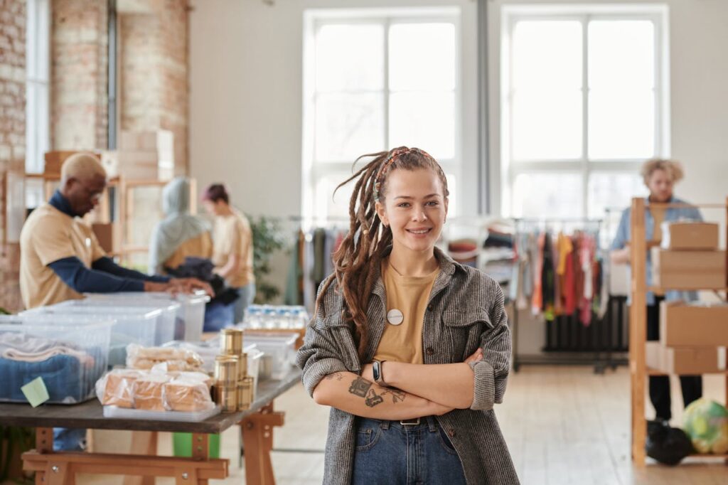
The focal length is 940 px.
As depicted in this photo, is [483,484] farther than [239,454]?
No

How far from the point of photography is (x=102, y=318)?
3.23 metres

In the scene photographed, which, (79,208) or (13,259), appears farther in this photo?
(13,259)

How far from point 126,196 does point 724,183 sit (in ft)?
17.5

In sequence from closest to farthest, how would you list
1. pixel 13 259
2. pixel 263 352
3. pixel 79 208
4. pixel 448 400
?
pixel 448 400, pixel 263 352, pixel 79 208, pixel 13 259

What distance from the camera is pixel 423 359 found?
201 centimetres

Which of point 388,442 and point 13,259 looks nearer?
point 388,442

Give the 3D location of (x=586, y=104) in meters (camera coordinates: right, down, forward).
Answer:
(2.17, -1.34, 9.11)

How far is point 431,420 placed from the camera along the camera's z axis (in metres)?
1.98

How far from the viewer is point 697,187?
338 inches

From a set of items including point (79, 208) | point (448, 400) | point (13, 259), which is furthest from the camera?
point (13, 259)

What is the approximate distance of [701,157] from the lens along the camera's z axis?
8.61 meters

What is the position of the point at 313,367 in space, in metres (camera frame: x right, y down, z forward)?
(-0.11, 0.27, 2.02)

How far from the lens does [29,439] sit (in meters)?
4.42

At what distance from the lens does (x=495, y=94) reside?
8.85 m

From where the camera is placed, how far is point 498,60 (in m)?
8.82

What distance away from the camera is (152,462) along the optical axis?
2924 mm

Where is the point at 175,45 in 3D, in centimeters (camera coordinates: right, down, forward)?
(-177, -186, 881)

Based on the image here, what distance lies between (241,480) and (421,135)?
5.26m

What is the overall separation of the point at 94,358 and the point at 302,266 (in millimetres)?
5280

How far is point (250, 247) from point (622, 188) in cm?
408

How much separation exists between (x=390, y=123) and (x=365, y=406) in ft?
24.5

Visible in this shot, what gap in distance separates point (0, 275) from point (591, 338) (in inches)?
209
